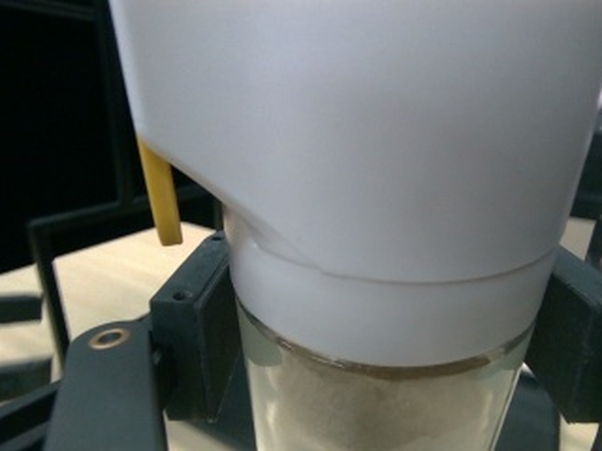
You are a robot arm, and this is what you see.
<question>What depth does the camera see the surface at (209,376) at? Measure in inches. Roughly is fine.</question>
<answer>Approximately 3 inches.</answer>
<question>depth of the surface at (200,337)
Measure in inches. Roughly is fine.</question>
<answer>Approximately 3 inches.</answer>
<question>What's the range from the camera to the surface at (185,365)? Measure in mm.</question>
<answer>Approximately 78 millimeters.</answer>
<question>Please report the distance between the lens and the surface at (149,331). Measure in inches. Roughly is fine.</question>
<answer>Approximately 3 inches.</answer>
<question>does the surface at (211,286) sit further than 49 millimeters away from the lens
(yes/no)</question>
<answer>Yes.</answer>
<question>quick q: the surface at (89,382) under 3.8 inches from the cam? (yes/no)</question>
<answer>Yes.</answer>
